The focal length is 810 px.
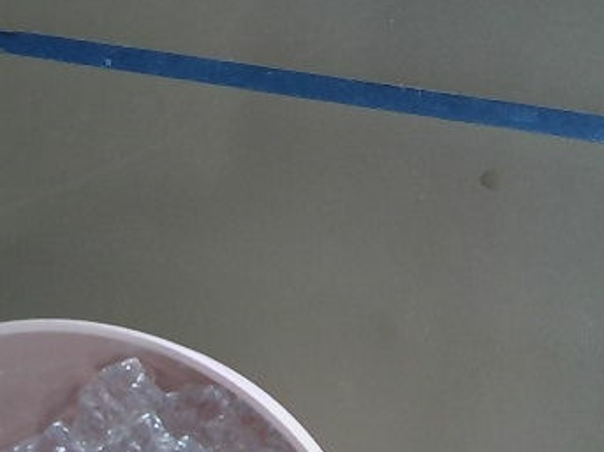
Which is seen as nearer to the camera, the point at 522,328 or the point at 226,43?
the point at 522,328

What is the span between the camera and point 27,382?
0.955 ft

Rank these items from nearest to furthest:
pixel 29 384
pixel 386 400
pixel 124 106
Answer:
pixel 29 384 < pixel 386 400 < pixel 124 106

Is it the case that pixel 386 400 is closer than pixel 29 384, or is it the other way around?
pixel 29 384

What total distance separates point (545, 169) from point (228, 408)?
148 mm

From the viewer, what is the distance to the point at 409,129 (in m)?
0.317

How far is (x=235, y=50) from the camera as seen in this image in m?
0.330

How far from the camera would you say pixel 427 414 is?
31.1 cm

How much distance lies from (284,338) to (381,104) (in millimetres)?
100

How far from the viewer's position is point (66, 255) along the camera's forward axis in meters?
0.339

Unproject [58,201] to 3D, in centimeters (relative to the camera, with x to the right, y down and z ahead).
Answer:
(-10.0, -1.0, 34.0)

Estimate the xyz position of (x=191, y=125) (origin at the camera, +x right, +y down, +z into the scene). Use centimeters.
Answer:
(-4.5, -4.1, 33.2)

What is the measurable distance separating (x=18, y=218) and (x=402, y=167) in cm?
16.1

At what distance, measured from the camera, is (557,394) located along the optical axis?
0.303 meters

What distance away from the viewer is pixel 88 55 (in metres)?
0.340

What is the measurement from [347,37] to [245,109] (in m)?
0.050

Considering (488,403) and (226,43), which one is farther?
(226,43)

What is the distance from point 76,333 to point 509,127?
176 mm

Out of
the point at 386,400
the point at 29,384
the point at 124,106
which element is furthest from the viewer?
the point at 124,106

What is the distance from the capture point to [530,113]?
1.014ft

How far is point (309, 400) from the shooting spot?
31.9 cm

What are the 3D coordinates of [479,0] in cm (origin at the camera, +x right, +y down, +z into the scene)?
(6.9, -8.7, 31.4)

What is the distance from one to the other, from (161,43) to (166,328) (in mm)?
116
